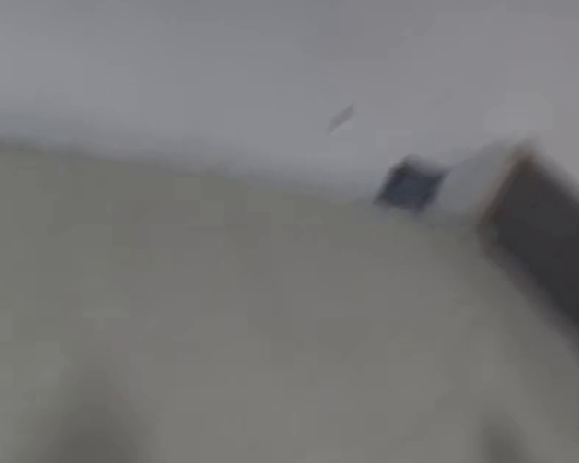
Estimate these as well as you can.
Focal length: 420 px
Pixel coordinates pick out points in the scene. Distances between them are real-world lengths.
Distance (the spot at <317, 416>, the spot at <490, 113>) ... 97.0 centimeters
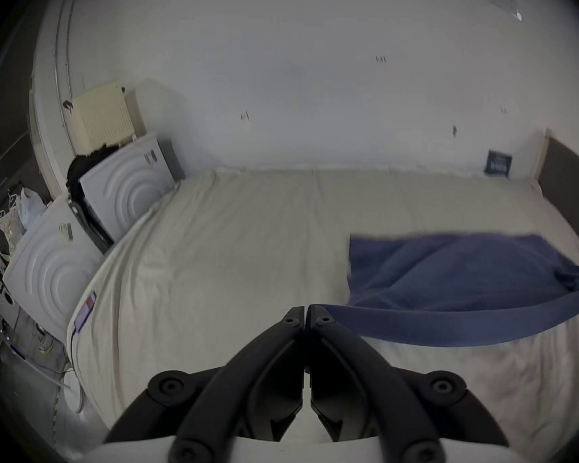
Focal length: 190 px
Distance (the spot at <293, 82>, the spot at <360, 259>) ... 78.1 centimeters
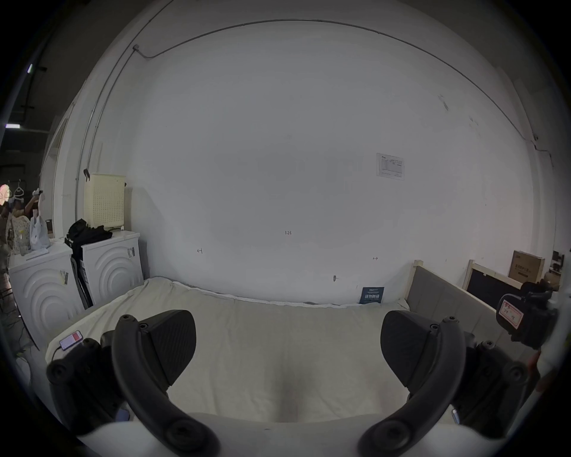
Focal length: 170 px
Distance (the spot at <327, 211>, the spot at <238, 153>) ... 69.6 centimeters
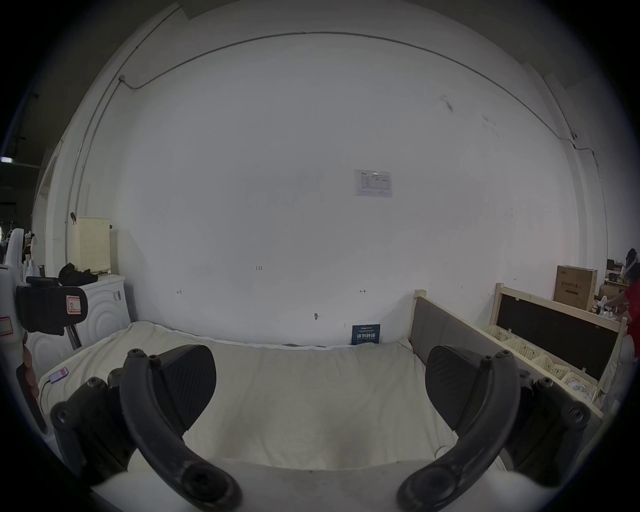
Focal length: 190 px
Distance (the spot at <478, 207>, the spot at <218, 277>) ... 187.7 centimeters
